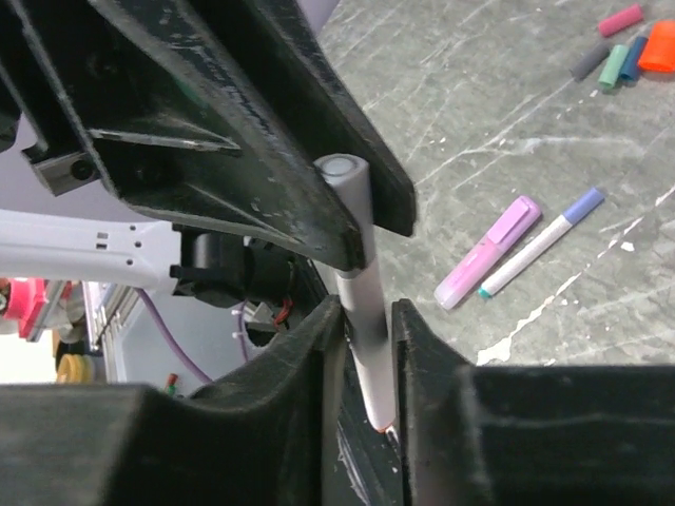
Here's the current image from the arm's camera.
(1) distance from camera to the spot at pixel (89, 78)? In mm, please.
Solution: 122
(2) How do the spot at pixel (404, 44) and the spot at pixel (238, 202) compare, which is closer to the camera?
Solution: spot at pixel (238, 202)
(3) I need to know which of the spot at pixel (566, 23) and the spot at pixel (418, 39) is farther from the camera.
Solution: spot at pixel (418, 39)
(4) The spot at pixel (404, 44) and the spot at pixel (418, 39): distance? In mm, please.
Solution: 19
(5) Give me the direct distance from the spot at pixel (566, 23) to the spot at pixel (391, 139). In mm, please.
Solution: 202
